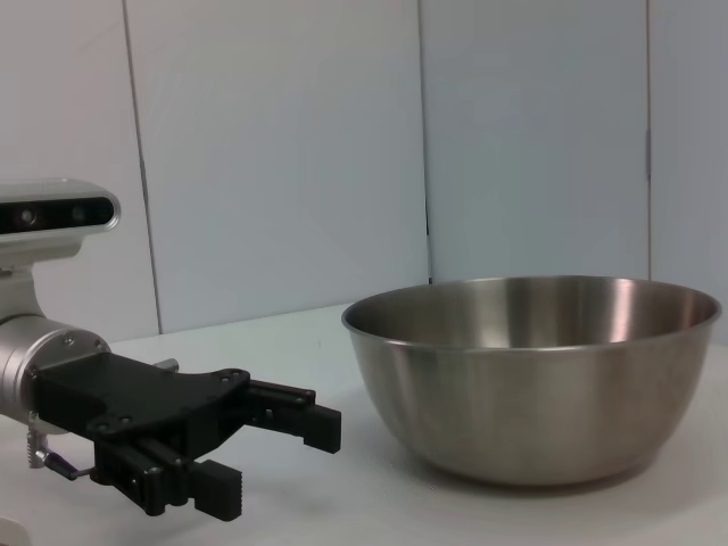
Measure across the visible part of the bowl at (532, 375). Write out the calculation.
True size: about 18.1 cm
Opposite edges: (366, 387), (699, 376)
Apparent size = sqrt((699 - 366)^2 + (387 - 376)^2) = 333 px
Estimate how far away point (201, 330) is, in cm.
83.1
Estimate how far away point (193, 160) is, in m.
0.816
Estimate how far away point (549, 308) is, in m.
0.494
